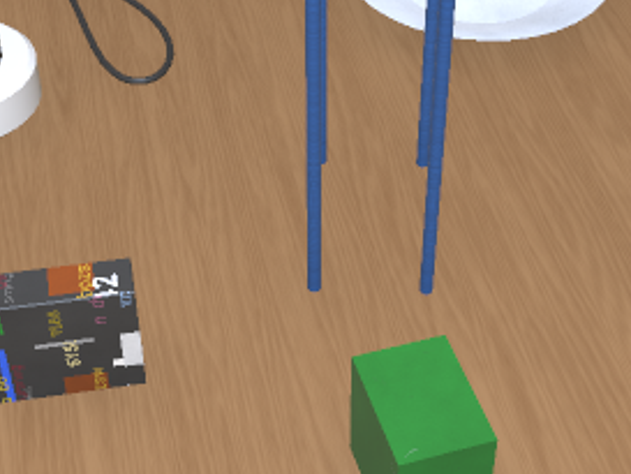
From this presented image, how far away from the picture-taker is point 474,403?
695 millimetres

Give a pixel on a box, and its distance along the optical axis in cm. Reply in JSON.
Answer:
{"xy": [61, 329], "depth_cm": 75.8}

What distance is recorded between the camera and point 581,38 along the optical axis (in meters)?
1.037

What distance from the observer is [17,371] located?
0.774 m

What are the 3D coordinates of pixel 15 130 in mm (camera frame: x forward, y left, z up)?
(960, 200, 71)

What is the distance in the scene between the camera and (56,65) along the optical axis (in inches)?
39.82

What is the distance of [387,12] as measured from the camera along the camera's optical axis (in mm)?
1024

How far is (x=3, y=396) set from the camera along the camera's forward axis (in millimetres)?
786

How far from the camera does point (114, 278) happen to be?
0.756 m

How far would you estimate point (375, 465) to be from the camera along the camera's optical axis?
2.347 ft
